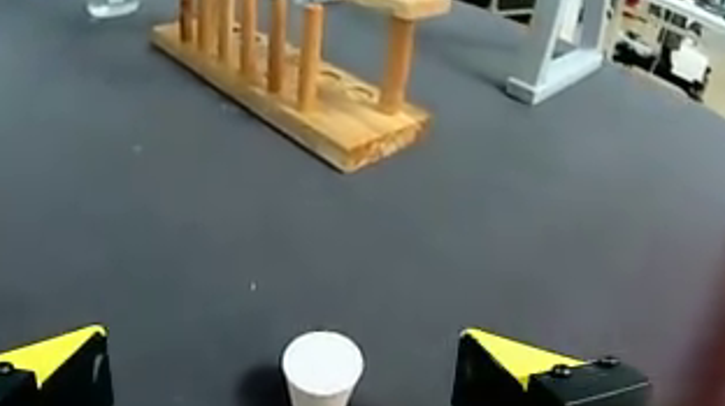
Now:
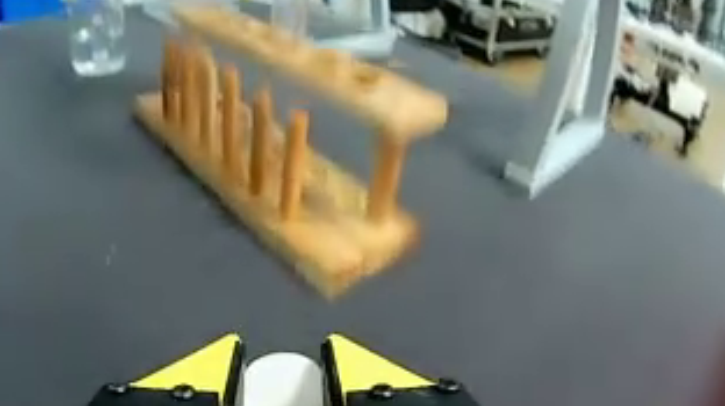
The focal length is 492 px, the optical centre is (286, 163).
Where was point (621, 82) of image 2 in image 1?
[623, 47]
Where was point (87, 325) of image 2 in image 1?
[114, 207]
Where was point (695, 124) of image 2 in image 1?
[698, 88]
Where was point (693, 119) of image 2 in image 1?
[696, 83]
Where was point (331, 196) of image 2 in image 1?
[344, 91]
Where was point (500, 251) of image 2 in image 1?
[507, 147]
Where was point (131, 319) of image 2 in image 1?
[157, 199]
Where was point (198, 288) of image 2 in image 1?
[221, 173]
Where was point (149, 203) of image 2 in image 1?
[171, 109]
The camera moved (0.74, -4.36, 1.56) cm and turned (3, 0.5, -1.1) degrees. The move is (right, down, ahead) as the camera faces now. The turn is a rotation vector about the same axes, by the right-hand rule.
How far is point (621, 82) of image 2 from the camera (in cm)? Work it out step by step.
In image 1: (623, 47)
Lens distortion: too large to triangulate
Depth ≈ 261.0 cm
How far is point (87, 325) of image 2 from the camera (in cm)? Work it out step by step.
In image 1: (114, 207)
Lens distortion: too large to triangulate
Depth ≈ 20.2 cm
